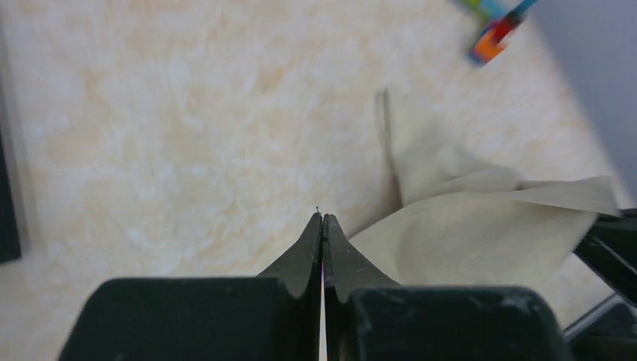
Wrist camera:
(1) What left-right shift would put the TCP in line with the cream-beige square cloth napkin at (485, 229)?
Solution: 153 millimetres to the right
